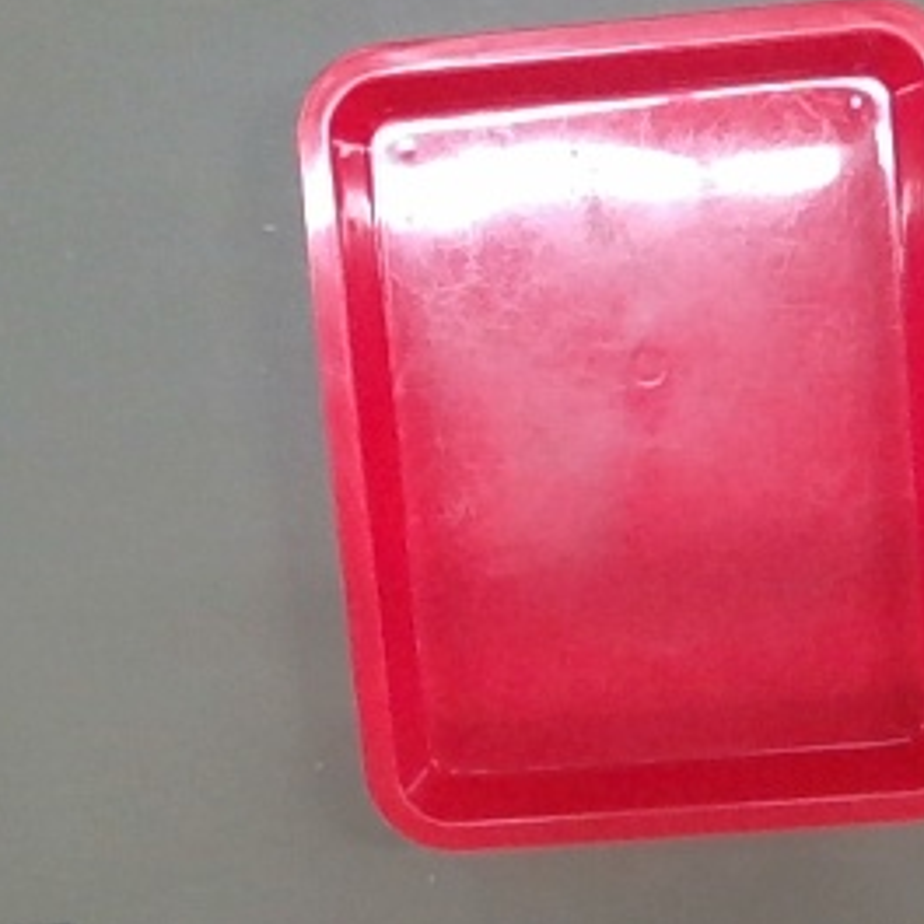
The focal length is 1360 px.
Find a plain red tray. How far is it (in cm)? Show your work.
Location: (656, 435)
Edges: (623, 22), (691, 831)
Apparent size = sqrt((691 - 623)**2 + (831 - 22)**2) = 812 px
Real size ~ 33.0 cm
Distance = focal length * real size / apparent size = 1360 * 33.0 / 812 = 55.3 cm
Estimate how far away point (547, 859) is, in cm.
60.1
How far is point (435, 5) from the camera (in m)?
0.559
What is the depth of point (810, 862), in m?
0.595
